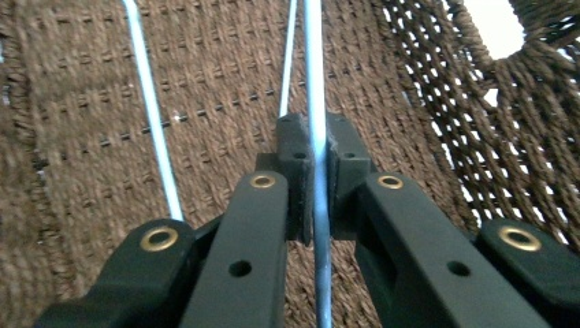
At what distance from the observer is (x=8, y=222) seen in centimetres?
12.2

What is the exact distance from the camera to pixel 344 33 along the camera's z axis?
225mm

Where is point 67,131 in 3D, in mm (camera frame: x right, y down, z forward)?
(-121, -18, 160)

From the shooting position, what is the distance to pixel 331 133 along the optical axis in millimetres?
99

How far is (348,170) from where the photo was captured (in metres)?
0.085

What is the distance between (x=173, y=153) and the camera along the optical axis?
0.173 m

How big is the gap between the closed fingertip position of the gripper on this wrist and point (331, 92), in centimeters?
11.7

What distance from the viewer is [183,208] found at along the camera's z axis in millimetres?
168

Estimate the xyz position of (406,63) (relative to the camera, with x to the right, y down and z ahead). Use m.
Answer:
(0.091, -0.078, 0.230)

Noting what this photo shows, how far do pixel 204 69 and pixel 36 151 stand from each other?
101 mm

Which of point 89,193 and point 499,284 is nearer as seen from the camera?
point 499,284

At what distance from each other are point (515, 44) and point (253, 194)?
17.8 cm

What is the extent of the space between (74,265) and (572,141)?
264 mm

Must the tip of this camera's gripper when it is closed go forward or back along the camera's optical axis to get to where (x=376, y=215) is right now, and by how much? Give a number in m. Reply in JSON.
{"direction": "back", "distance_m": 0.036}

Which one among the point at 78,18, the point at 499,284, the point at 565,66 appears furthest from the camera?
the point at 78,18

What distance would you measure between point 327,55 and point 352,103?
0.131 ft

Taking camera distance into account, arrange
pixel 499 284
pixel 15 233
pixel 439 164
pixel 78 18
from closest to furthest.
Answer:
pixel 499 284 < pixel 15 233 < pixel 78 18 < pixel 439 164

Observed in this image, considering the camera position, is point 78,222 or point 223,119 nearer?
point 78,222

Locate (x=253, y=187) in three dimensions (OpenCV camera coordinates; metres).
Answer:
(-0.009, 0.006, 0.078)

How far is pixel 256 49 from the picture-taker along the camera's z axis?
20.2 cm

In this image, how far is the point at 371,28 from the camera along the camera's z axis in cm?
23.3

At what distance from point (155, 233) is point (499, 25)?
0.677 ft

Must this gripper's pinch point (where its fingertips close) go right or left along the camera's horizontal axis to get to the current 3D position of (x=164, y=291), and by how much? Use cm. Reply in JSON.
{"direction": "left", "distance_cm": 2.6}

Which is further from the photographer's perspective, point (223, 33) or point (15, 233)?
point (223, 33)

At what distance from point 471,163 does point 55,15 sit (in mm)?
276

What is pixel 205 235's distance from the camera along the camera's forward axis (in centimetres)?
7.1

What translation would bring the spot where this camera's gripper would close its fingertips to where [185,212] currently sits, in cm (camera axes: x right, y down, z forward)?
(-6.4, 3.2, 6.0)
